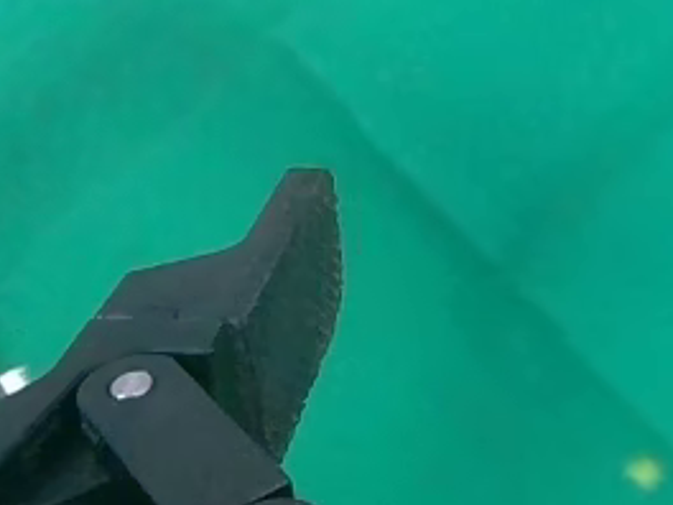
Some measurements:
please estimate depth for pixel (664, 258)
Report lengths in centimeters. About 55.2 cm from the camera.
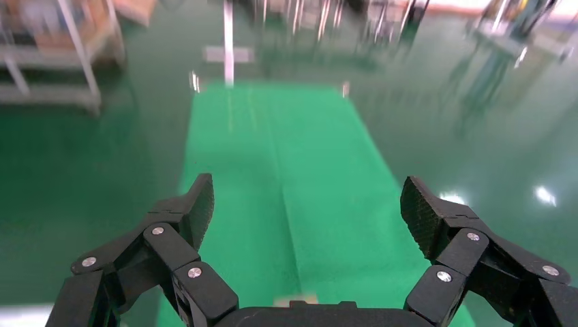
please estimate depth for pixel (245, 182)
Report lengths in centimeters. About 79.2 cm from the camera.
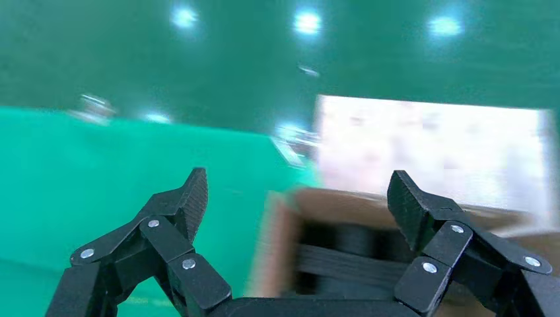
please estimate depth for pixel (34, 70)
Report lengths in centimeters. About 75.7 cm from the camera.
